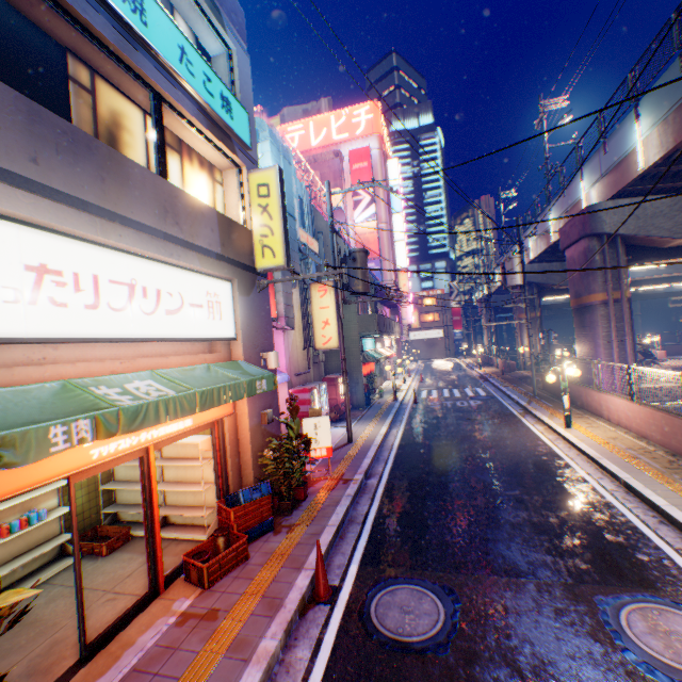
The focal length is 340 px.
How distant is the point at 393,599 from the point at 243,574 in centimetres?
249

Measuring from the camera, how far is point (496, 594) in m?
5.08

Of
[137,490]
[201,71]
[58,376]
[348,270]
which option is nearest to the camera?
[58,376]

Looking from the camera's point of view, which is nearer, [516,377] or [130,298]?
[130,298]

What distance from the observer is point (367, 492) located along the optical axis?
889cm

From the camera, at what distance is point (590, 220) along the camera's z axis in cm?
1602

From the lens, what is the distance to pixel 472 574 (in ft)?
18.1

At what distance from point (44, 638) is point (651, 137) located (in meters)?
20.7

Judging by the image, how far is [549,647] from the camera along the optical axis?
416 centimetres

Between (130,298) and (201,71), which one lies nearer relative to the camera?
(130,298)

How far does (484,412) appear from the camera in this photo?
55.0 ft

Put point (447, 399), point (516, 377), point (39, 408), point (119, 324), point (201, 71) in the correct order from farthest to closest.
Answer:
1. point (516, 377)
2. point (447, 399)
3. point (201, 71)
4. point (119, 324)
5. point (39, 408)

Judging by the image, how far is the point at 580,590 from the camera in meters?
5.00

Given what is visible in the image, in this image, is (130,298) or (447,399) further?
(447,399)

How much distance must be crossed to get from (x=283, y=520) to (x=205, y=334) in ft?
14.3

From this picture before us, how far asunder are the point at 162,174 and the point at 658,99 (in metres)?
16.2

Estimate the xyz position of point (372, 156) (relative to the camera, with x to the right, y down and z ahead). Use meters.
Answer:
(3.82, -22.47, 41.44)

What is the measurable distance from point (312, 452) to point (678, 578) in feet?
24.7

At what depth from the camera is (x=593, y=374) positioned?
13.4m

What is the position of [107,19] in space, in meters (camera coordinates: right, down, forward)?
(-3.39, -4.66, 4.94)

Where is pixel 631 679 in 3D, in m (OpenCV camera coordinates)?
(3.15, 3.67, 3.70)

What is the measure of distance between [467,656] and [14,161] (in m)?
7.64

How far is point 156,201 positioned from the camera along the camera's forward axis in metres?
5.54
